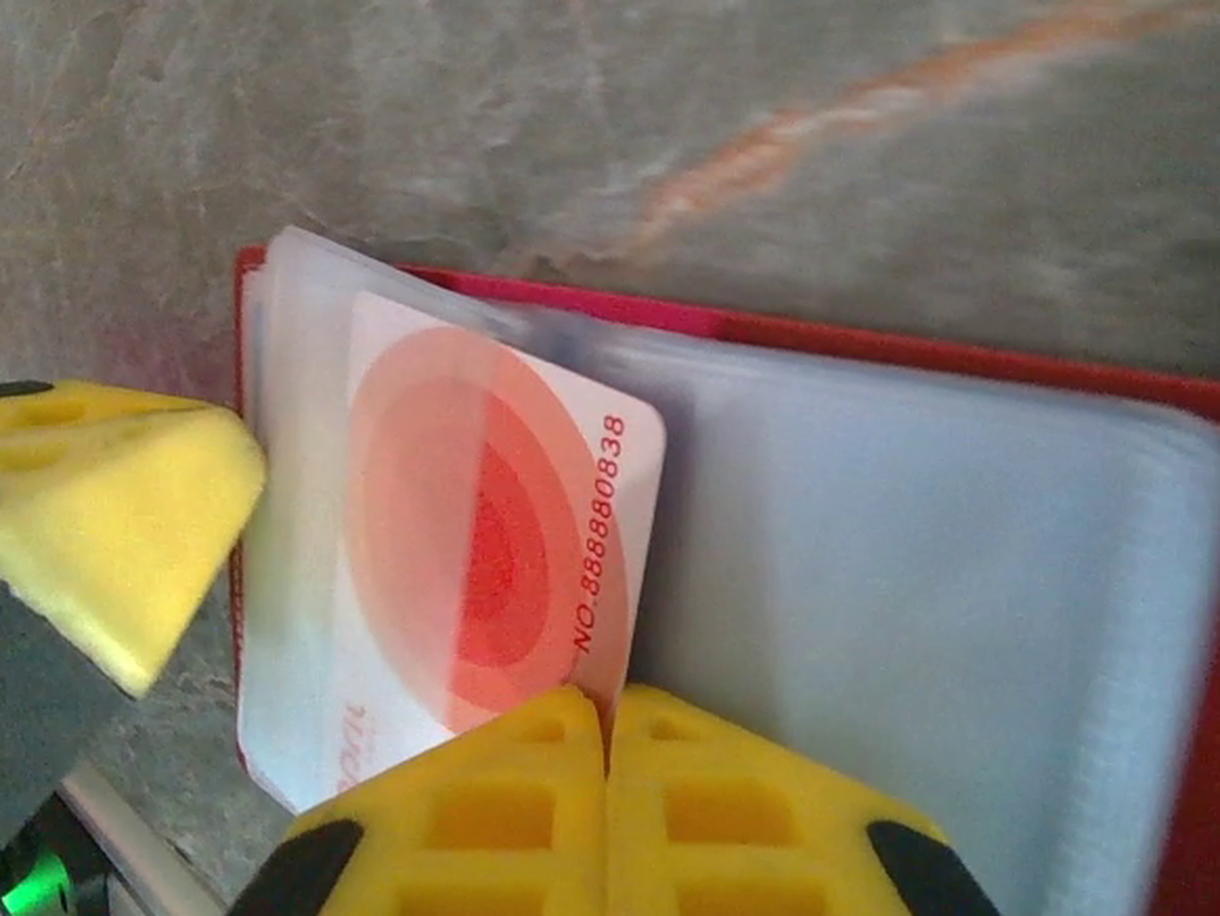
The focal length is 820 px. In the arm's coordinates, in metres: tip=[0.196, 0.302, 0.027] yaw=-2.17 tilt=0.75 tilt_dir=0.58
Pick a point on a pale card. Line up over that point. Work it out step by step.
Pale card: at (470, 533)
Going straight down, the gripper lands at: (673, 693)
Error right in the image ≈ -0.021 m
Error up in the image ≈ 0.020 m
Image right, in the arm's axes = (cos(yaw), sin(yaw)) = (cos(-2.17), sin(-2.17)) = (-0.564, -0.826)
Image up, in the arm's axes = (-sin(yaw), cos(yaw)) = (0.826, -0.564)
Move = error right × image right + error up × image up = -0.021 × (-0.564, -0.826) + 0.020 × (0.826, -0.564) = (0.028, 0.006) m
Goal = tip + move = (0.196, 0.302) + (0.028, 0.006) = (0.224, 0.308) m
Distance to move = √(0.028² + 0.006²) = 0.029 m
Lined up to begin with (within 0.02 m)? 0.029 ≥ 0.02, so no
